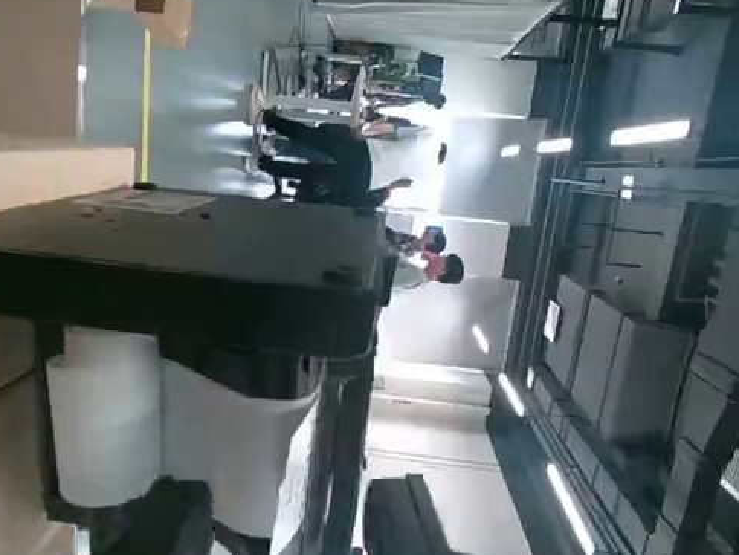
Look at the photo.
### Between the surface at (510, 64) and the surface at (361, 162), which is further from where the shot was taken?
The surface at (510, 64).

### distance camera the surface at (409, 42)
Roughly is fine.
6.5 m.

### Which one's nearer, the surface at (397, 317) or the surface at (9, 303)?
The surface at (9, 303).

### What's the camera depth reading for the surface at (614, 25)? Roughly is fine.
6.0 m.

